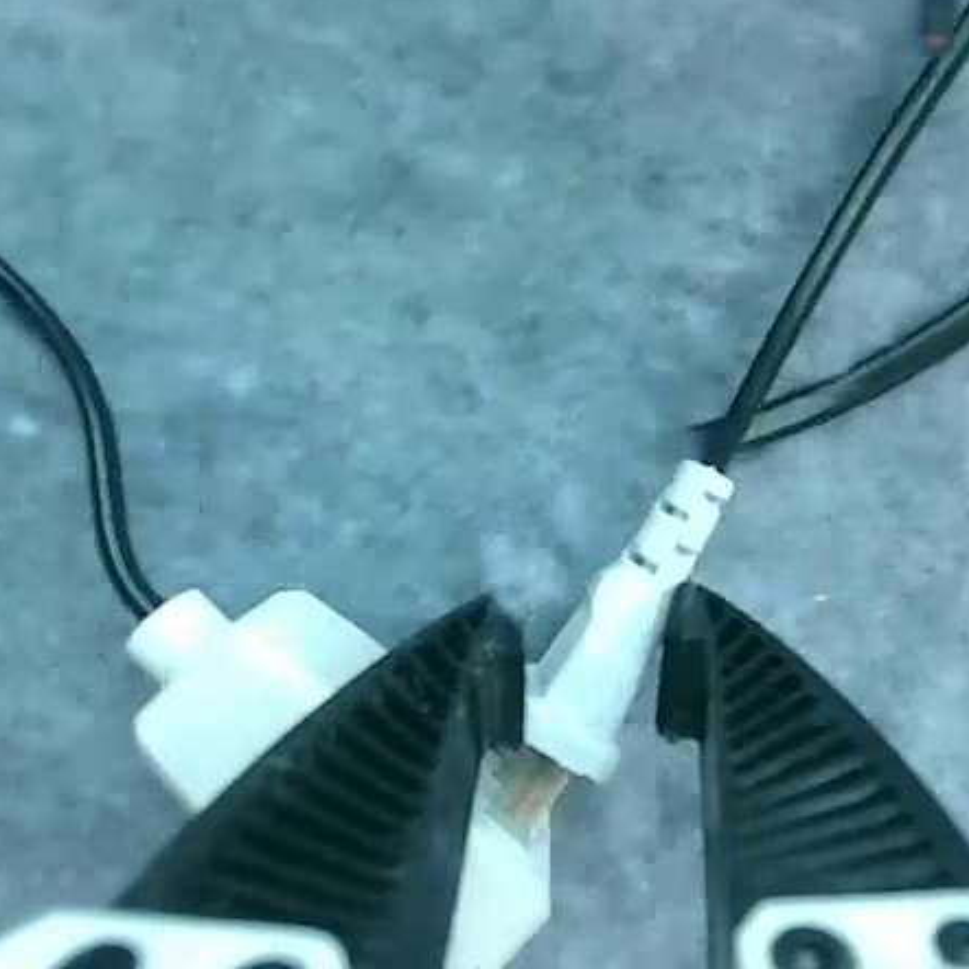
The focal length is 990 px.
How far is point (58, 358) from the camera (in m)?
0.13
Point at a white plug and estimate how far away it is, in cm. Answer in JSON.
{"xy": [582, 685], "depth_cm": 12.1}
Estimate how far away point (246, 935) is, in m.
0.08
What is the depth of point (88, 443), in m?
0.13
